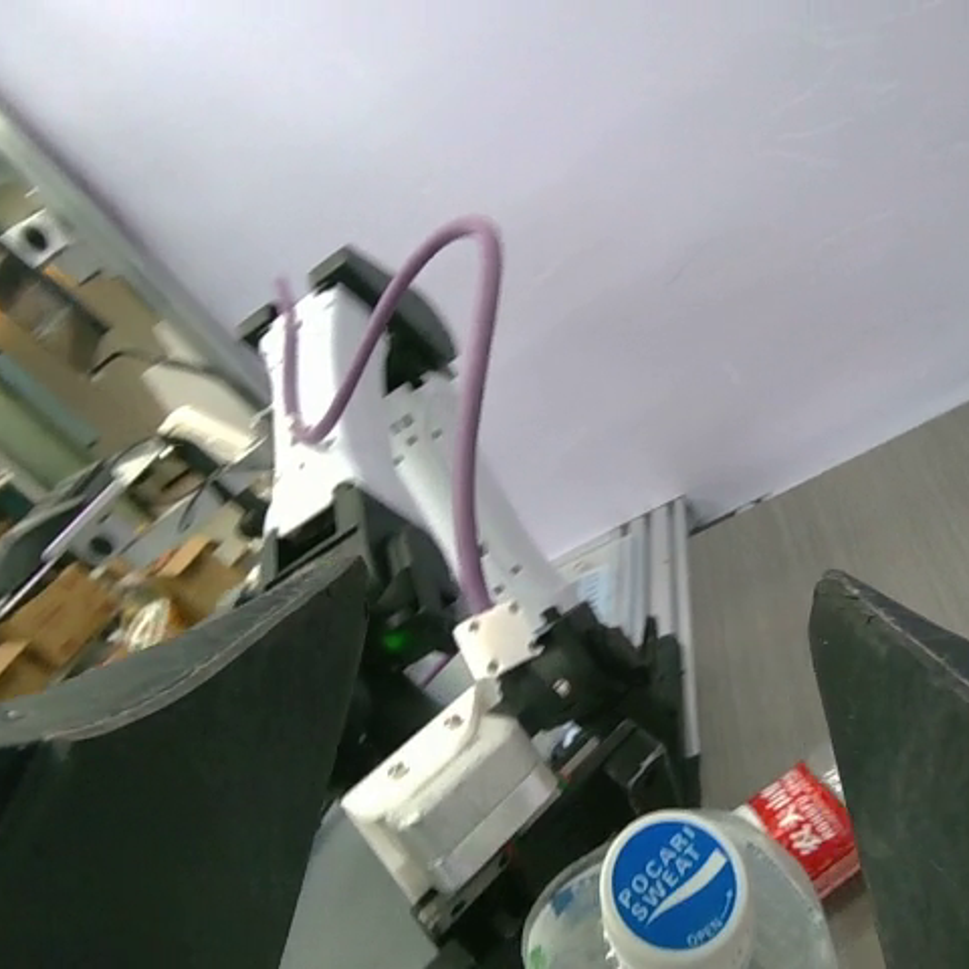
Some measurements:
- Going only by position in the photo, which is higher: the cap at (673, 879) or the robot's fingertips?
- The robot's fingertips
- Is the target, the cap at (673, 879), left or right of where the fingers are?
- Right!
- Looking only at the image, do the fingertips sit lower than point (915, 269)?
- Yes
